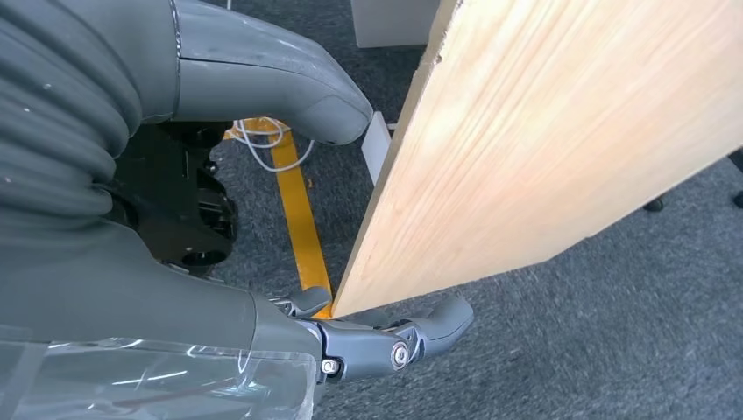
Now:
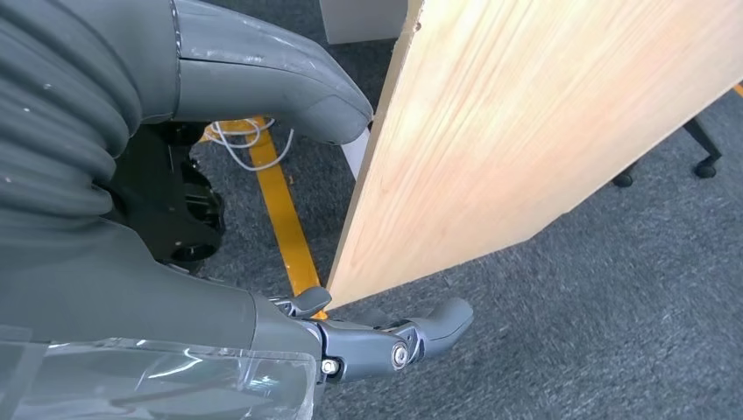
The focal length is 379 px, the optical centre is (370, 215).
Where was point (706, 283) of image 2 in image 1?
[737, 321]
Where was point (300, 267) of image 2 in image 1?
[313, 271]
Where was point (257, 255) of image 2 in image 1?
[270, 257]
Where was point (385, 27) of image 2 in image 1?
[416, 33]
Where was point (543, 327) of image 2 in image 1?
[556, 353]
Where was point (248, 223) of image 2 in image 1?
[264, 224]
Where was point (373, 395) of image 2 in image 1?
[376, 407]
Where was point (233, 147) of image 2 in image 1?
[255, 146]
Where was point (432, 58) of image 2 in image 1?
[453, 89]
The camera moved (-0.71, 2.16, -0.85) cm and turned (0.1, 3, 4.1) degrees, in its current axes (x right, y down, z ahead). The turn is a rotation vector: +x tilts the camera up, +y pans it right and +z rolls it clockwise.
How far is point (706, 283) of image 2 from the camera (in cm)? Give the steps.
Match in image 1: (737, 321)
Lens distortion: small
With the camera's turn undone = (737, 321) rotated by (-0.1, -3, -4.1) degrees = (707, 292)
Shift in y = 292 - 283 = 9 px, too small to triangulate
Depth by eye: about 103.5 cm
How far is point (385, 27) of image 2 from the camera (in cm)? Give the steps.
Match in image 1: (416, 33)
Lens distortion: small
With the camera's turn undone = (416, 33) rotated by (-0.1, -3, -4.1) degrees = (383, 32)
Shift in y = 32 - 27 = 5 px, too small to triangulate
Depth by eye: about 122.7 cm
